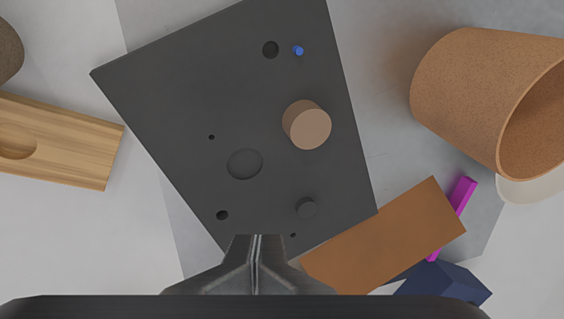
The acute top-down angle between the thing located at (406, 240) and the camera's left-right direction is 27°.
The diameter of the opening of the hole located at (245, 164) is 0.03 m.
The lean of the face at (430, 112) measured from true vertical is 2°.
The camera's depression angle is 55°.
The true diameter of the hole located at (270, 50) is 0.01 m.
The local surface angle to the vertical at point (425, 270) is 0°.
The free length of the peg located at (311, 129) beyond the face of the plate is 0.02 m.
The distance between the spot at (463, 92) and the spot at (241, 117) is 0.14 m.
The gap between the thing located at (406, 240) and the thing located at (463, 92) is 0.05 m.
